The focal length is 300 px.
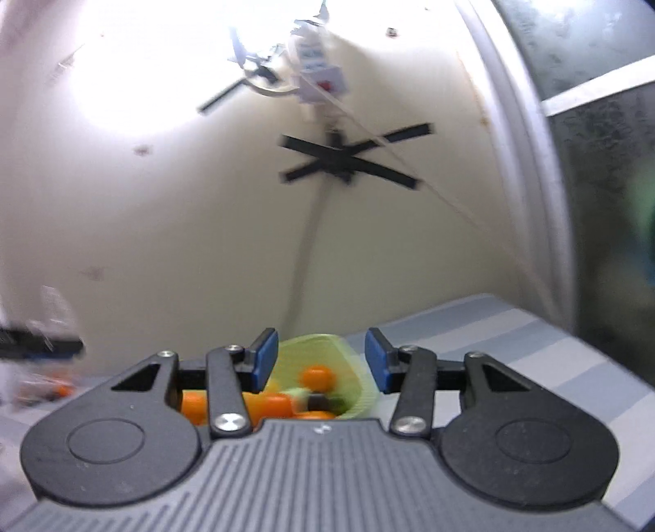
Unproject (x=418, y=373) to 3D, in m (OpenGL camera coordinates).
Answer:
(0.028, -0.031, -0.080)

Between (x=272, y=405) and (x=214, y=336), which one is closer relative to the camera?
(x=272, y=405)

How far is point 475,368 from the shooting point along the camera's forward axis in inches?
3.08

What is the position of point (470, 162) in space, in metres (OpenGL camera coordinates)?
(0.227, 0.153, -0.406)

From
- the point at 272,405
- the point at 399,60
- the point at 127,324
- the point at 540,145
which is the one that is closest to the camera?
the point at 272,405

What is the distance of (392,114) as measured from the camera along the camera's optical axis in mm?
402

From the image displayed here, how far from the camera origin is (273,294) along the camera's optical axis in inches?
18.05

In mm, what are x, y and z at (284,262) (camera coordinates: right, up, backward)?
(-53, 2, -449)

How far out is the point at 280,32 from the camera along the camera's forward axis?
1.264ft

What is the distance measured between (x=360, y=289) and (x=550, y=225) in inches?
12.40

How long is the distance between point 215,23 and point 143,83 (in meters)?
0.167

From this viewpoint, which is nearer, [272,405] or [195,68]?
[272,405]

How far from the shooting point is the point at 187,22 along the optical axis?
387 millimetres

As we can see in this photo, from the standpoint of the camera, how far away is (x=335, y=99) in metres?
0.390

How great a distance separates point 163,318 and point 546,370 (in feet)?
1.794

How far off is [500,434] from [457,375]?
0.037m

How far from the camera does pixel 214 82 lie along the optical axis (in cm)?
40.8

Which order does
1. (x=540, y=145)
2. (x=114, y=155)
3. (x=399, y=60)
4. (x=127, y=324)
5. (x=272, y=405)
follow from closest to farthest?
(x=272, y=405) → (x=540, y=145) → (x=399, y=60) → (x=114, y=155) → (x=127, y=324)

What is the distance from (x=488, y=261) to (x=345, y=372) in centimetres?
30.7

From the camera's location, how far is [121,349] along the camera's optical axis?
49.9 cm

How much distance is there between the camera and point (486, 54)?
0.329 metres

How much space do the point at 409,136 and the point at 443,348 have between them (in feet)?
0.969
